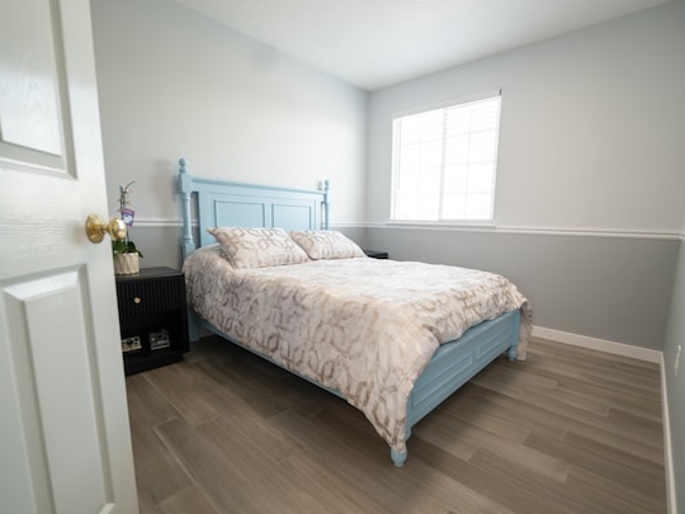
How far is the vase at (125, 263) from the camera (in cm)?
215.0
